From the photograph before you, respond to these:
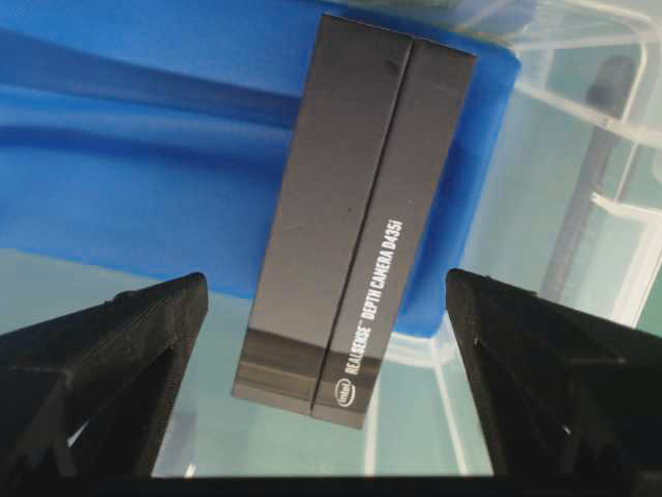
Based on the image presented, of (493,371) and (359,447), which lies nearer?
(493,371)

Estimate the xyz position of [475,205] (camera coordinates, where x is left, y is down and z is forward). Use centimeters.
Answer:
(-6.9, -2.1, 32.5)

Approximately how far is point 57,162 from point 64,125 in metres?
0.019

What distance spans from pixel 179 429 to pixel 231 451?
34 millimetres

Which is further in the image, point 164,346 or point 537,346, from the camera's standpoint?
point 164,346

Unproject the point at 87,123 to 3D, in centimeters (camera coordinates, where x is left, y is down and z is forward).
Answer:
(11.6, -6.0, 32.3)

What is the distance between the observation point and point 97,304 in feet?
1.235

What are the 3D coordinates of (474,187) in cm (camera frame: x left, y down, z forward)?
(-6.8, -2.9, 32.3)

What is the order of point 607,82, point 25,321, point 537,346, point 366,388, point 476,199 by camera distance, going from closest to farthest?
point 537,346, point 607,82, point 366,388, point 476,199, point 25,321

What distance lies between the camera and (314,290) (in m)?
0.243

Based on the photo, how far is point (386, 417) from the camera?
0.392 meters

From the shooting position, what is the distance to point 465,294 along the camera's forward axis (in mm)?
144

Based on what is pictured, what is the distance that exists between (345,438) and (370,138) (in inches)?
8.94

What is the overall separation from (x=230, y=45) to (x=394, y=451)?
9.68 inches

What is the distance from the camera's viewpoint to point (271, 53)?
0.305 m

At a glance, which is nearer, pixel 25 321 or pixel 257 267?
pixel 257 267

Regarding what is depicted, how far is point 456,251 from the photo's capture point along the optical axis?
33.1 centimetres

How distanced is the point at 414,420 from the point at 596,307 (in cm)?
21.6

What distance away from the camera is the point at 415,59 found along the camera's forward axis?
21.8 cm

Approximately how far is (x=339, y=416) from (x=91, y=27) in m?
0.205

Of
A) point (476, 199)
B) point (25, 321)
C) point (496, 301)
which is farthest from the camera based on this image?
point (25, 321)

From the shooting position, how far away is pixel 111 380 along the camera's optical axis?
0.111m

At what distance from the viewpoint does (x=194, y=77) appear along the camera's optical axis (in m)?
0.311
